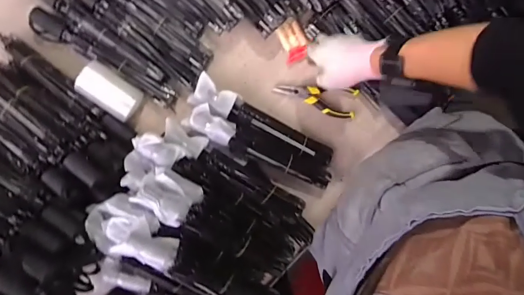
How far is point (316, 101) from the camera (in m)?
0.695
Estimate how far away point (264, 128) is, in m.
0.652
